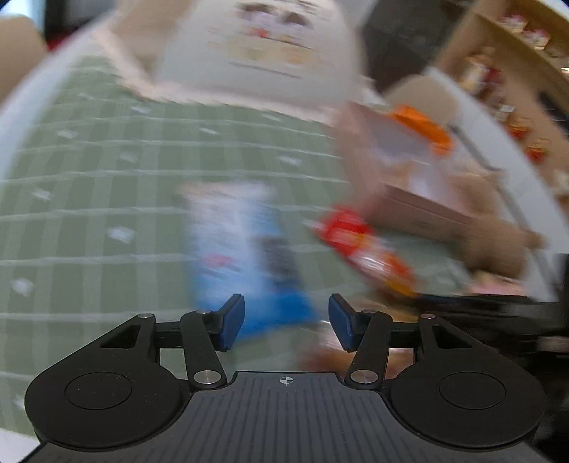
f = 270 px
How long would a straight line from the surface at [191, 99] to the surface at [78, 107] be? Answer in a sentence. distance from the surface at [191, 99] to the surface at [78, 107] is roughly 17.6 centimeters
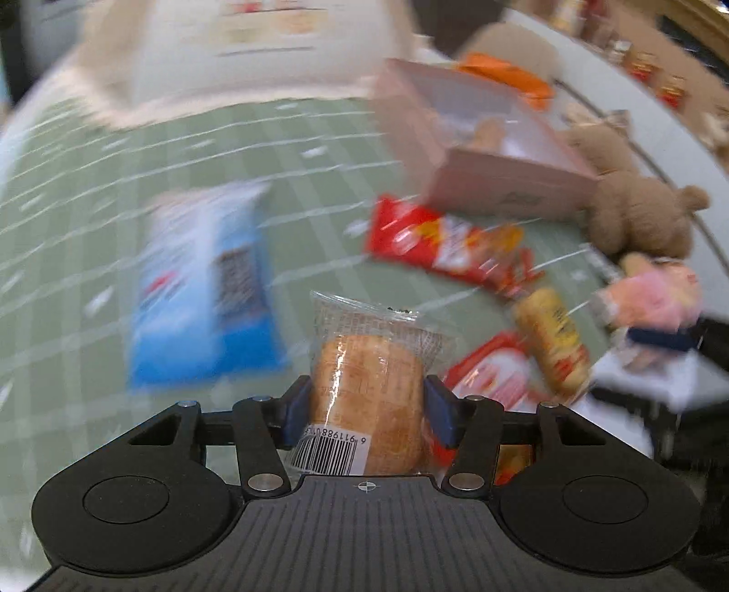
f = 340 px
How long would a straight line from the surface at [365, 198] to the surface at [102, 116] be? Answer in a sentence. distance from the surface at [365, 198] to the surface at [102, 116] is roughly 34.9 centimeters
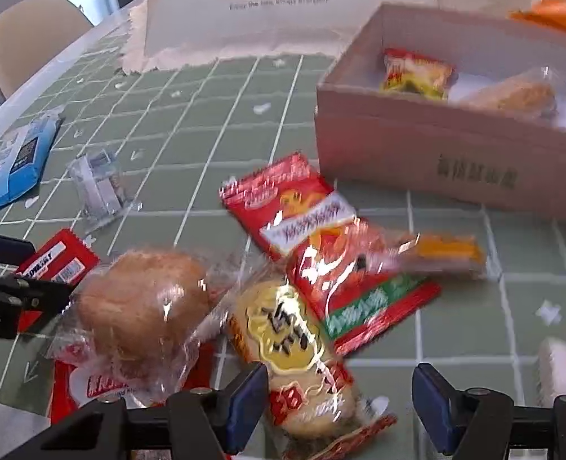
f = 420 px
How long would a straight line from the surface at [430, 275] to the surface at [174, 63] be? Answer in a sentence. distance from the surface at [430, 275] to the surface at [174, 63] is roughly 40.5 centimeters
